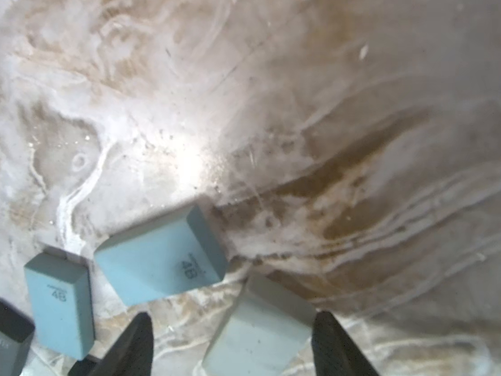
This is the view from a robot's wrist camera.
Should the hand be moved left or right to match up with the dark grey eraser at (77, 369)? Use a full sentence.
Relative to the end effector, the dark grey eraser at (77, 369) falls on the left.
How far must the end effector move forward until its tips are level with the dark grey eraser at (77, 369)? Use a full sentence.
The approach depth from the fingertips to the dark grey eraser at (77, 369) is about 3 centimeters.
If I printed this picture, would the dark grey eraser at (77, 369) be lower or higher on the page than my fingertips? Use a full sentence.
In the picture, the dark grey eraser at (77, 369) appears lower than the fingertips.
